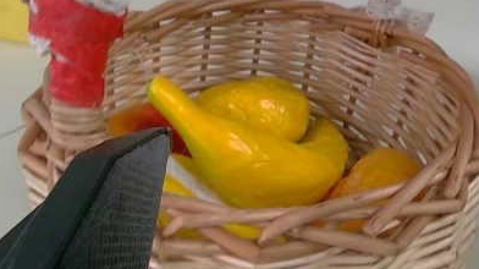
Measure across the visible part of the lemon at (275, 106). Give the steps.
Actual size ≈ 5.5 cm
Edges: (216, 85), (309, 119)
Size in the image = √((309 - 216)² + (119 - 85)²) = 99 px
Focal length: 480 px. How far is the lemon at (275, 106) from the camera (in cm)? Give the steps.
Depth = focal length × actual size / size in the image = 480 × 5.5 / 99 = 26.7 cm
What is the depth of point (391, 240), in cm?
14.8
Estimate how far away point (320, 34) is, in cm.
29.5
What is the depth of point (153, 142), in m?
0.095
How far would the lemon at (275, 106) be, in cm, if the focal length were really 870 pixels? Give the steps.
Depth = focal length × actual size / size in the image = 870 × 5.5 / 99 = 48.3 cm
